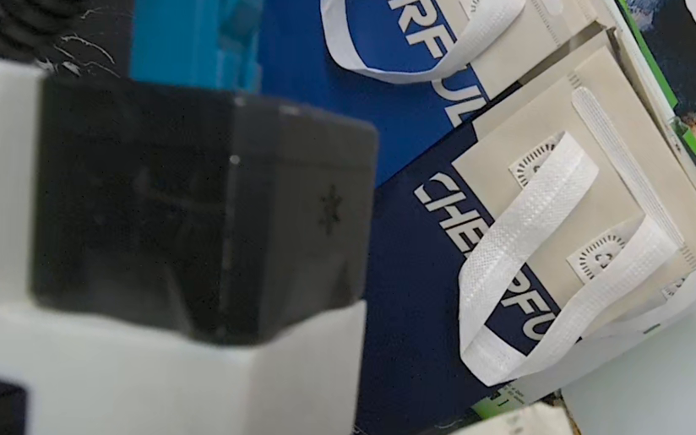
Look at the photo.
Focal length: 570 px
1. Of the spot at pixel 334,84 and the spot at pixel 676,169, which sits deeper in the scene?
spot at pixel 334,84
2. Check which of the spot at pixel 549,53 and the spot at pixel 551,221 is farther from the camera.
spot at pixel 549,53
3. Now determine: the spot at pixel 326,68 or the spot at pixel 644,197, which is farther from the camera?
spot at pixel 326,68
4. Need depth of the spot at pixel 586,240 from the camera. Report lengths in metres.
0.263
